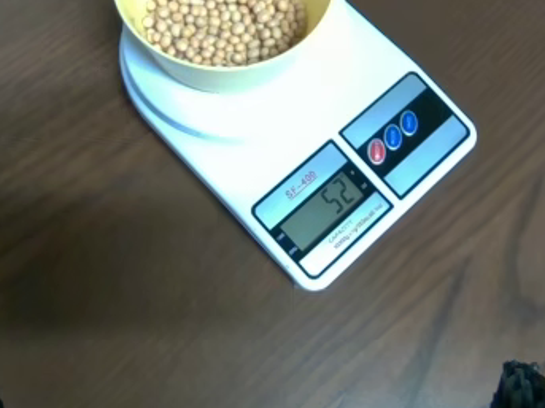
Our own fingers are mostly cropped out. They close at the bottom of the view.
lateral gap from the jaws to the white scale seen at (x=320, y=150): right 4.3 cm
the white scale seen at (x=320, y=150) offset from the gripper tips along pointing direction: 22.4 cm
